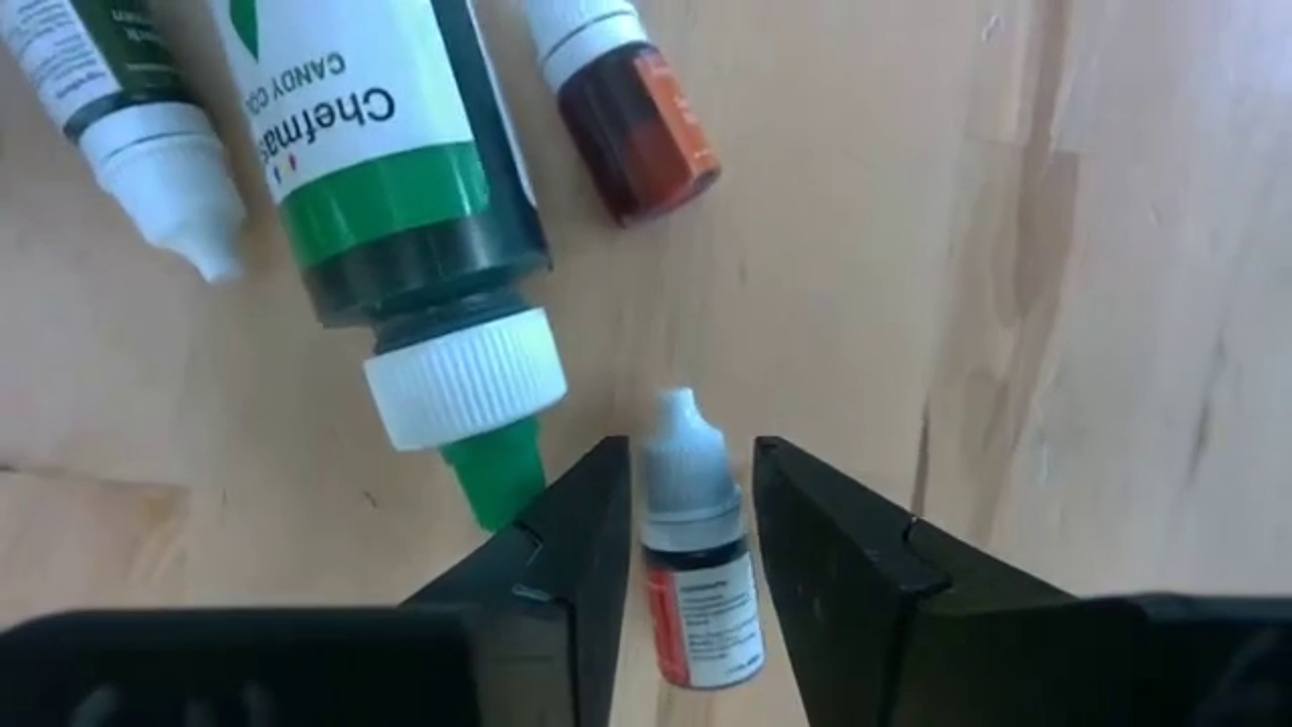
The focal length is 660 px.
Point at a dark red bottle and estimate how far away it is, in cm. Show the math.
Pixel: (636, 118)
Opposite edges: (564, 122), (671, 69)
Size in the image = √((671 - 564)² + (122 - 69)²) = 119 px
Physical size ≈ 1.8 cm
Depth = focal length × physical size / size in the image = 660 × 1.8 / 119 = 10.0 cm
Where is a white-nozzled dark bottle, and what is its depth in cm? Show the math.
Pixel: (128, 110)
Opposite edges: (84, 159), (188, 93)
Size in the image = √((188 - 84)² + (159 - 93)²) = 123 px
Physical size ≈ 1.7 cm
Depth = focal length × physical size / size in the image = 660 × 1.7 / 123 = 9.1 cm
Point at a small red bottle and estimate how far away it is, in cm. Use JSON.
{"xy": [691, 544], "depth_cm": 10.1}
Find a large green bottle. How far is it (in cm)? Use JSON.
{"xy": [386, 162], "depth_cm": 7.9}
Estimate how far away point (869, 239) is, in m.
0.118
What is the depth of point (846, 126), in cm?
11.6
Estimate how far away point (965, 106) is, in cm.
11.7
